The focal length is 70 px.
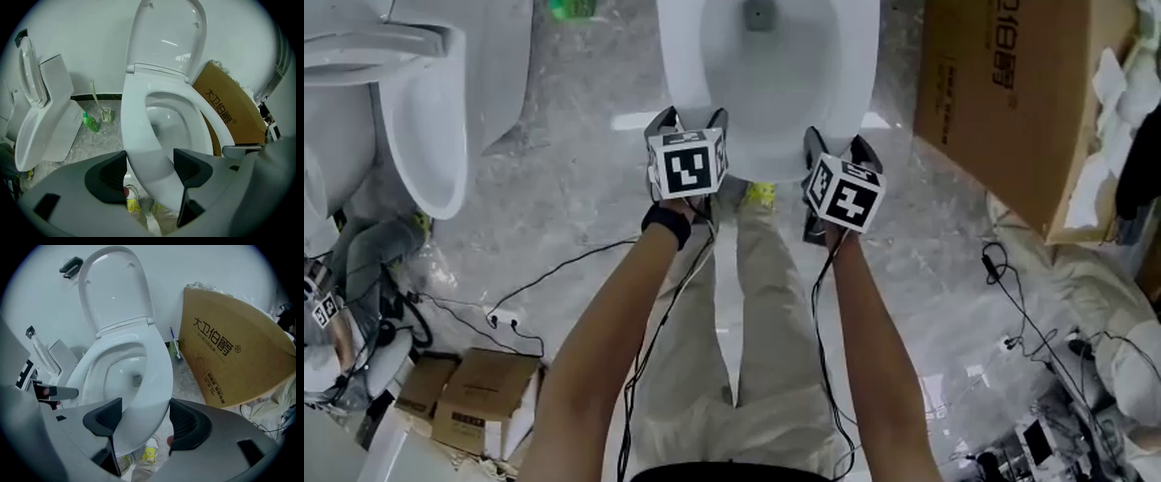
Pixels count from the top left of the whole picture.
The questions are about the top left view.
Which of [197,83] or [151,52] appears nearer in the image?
[151,52]

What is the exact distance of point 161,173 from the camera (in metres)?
0.077

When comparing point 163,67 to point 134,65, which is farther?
point 163,67

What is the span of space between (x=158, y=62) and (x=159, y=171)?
433mm

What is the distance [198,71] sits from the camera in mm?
554

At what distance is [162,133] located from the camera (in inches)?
18.27

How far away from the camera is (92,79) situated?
311 mm

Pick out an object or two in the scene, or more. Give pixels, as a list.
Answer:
- seat ring [139,125]

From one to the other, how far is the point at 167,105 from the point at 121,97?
22.70 inches

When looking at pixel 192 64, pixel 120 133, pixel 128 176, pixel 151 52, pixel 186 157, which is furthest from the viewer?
pixel 120 133

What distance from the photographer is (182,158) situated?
65 millimetres

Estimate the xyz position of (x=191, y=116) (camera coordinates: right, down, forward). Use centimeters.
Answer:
(20.6, -0.5, 30.8)

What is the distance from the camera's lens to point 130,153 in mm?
89

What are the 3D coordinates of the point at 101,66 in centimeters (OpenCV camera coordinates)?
(-39.5, -42.2, 44.3)

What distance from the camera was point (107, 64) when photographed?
0.438 m

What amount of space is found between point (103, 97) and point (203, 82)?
109.2 centimetres

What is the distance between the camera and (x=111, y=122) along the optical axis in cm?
61.3

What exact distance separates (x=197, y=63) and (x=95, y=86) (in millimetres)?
876
